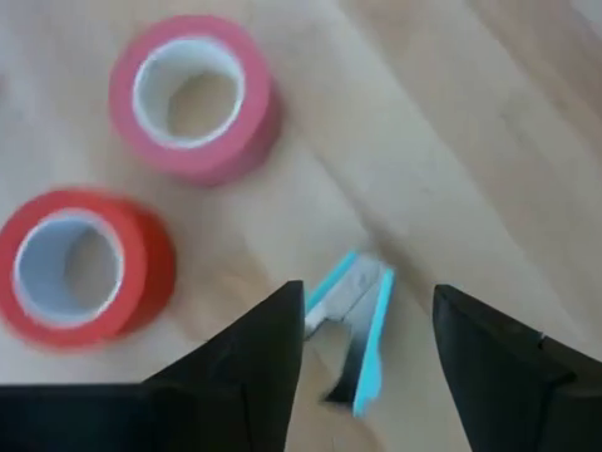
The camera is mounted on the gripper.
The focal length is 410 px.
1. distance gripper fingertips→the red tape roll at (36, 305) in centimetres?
13.1 centimetres.
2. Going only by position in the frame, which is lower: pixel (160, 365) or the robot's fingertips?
Pixel (160, 365).
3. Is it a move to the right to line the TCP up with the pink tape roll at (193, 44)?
Nope.
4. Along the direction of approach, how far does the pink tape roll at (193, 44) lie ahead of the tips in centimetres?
7.3 centimetres.
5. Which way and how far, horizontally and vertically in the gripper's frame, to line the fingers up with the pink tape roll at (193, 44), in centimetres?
6.3 centimetres to the left and 6.9 centimetres up.
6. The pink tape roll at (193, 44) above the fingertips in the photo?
Yep.
